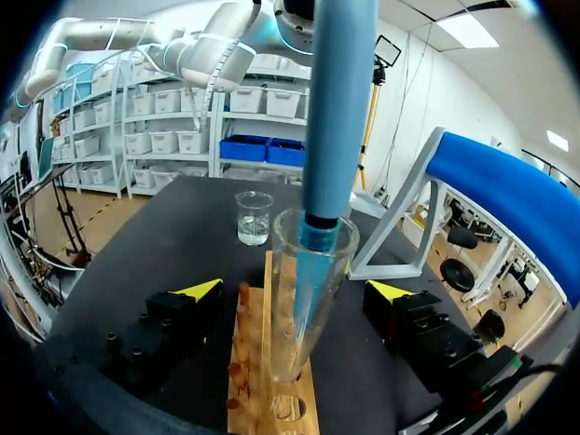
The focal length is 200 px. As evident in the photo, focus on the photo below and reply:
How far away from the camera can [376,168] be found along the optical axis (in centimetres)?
231.0

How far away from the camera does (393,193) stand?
2527 mm

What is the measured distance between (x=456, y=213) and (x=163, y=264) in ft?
11.347

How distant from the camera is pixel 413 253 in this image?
1.310 feet

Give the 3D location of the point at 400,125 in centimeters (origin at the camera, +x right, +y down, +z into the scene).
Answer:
(141.1, -118.3, 203.4)

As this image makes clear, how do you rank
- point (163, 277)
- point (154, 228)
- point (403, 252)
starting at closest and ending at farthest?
point (163, 277) → point (154, 228) → point (403, 252)

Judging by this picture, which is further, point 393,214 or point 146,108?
point 146,108

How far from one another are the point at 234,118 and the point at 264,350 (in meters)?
2.271

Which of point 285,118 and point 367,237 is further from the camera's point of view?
point 285,118

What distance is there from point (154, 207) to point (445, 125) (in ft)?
10.997

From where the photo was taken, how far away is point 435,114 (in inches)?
75.65

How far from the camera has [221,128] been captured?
60.89 inches

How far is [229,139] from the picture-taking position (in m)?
1.836

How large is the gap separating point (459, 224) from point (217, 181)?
3.305 meters

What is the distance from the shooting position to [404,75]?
1.683 m

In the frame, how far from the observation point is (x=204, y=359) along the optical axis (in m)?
0.164

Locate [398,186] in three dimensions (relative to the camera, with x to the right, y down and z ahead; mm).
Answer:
(1543, -434, 2474)

